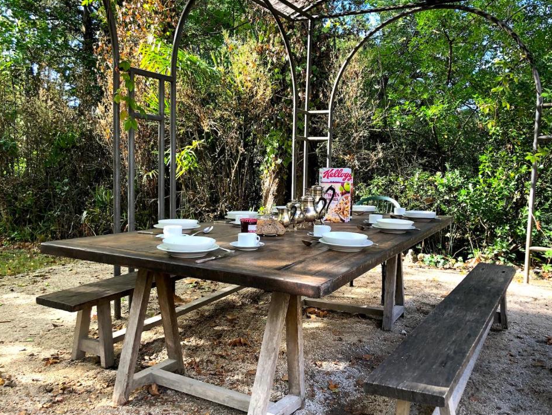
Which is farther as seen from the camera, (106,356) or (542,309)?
(542,309)

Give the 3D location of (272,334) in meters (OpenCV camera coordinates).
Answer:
(-0.01, 0.50, 1.76)

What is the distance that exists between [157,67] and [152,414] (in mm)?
4475

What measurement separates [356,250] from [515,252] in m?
4.12

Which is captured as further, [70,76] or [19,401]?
[70,76]

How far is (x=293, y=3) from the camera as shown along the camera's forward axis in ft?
13.0

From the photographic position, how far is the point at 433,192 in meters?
5.54

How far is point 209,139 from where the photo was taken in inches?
241

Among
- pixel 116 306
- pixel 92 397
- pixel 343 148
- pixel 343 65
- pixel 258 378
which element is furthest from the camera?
pixel 343 148

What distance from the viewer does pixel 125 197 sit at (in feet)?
20.9

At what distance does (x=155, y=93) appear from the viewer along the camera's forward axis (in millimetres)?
5632

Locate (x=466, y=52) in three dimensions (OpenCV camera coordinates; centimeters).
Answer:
(286, -232, 664)

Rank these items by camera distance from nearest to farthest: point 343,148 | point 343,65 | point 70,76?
point 343,65
point 343,148
point 70,76

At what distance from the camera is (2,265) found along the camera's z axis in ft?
16.4

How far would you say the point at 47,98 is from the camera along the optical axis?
250 inches

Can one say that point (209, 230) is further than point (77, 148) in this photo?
No

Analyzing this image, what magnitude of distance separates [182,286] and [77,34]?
24.4ft

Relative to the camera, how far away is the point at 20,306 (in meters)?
3.62

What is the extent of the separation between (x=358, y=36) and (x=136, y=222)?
439cm

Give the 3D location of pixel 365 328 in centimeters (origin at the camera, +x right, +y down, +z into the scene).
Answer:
(64, 86, 315)

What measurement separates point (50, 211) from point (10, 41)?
4.24 m

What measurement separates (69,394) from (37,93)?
5.85 meters

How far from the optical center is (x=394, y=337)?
2993mm
